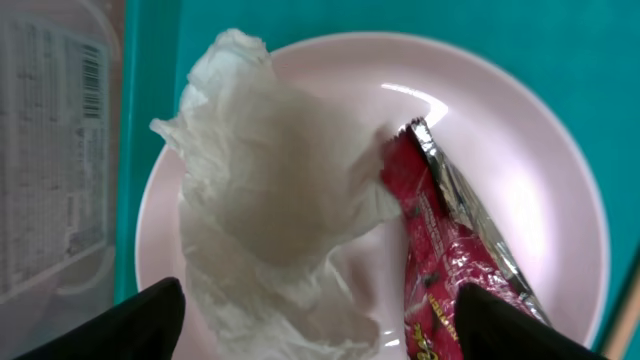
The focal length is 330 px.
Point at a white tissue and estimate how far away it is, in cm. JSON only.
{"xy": [285, 196], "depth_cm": 13.0}
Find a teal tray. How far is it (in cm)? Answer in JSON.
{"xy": [563, 43], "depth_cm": 13.6}
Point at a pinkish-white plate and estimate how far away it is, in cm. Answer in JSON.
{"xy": [398, 76], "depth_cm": 12.8}
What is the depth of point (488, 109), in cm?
12.6
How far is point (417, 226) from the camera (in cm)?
12.5
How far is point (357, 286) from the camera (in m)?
0.146
